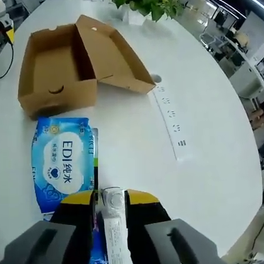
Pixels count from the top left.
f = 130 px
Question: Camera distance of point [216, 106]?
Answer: 442 millimetres

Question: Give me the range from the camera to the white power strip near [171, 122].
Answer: 342 millimetres

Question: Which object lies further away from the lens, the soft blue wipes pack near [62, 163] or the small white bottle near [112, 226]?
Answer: The soft blue wipes pack

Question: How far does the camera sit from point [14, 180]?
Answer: 183 millimetres

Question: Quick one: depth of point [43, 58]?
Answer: 309 millimetres

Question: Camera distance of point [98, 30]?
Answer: 361 millimetres

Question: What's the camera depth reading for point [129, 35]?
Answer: 477 millimetres

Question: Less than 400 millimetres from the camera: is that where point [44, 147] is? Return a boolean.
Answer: True

